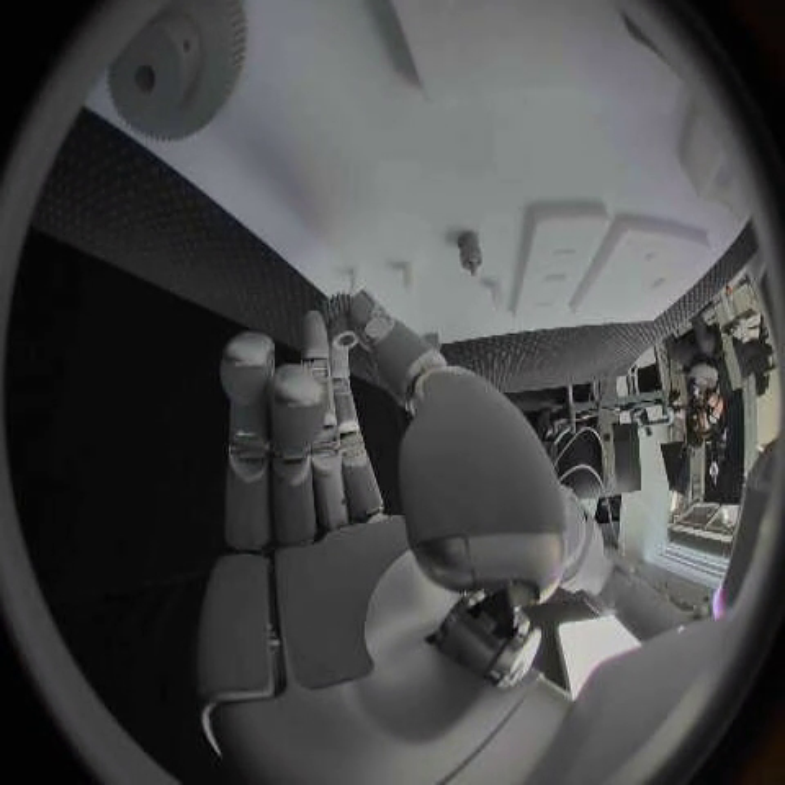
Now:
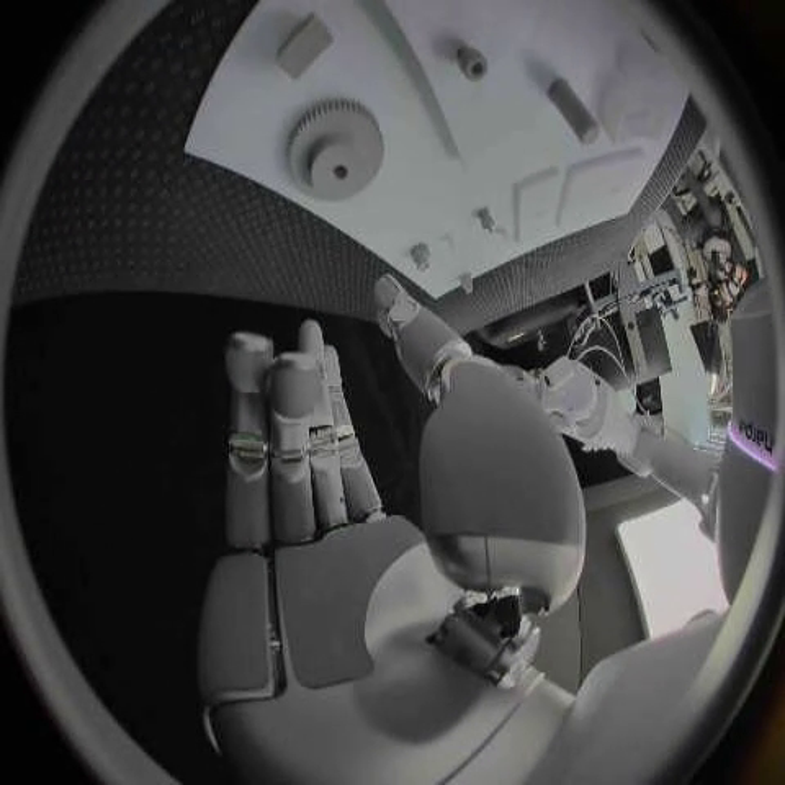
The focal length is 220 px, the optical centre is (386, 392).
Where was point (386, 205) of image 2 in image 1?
[281, 167]
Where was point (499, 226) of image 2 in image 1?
[488, 274]
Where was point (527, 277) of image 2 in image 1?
[510, 360]
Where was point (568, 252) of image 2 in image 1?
[567, 347]
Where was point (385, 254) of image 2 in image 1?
[297, 263]
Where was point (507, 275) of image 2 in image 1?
[488, 352]
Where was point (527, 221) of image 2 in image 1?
[533, 283]
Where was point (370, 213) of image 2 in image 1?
[255, 178]
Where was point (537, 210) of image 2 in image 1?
[553, 269]
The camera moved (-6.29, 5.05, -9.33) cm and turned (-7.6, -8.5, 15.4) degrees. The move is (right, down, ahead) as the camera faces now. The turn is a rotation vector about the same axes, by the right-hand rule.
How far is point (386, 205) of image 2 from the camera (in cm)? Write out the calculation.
Same point in image 1: (281, 167)
Lens distortion: too large to triangulate
Depth by eye: about 16.9 cm
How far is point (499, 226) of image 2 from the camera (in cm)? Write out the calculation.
Same point in image 1: (488, 274)
Lens distortion: too large to triangulate
Depth by eye: about 22.4 cm
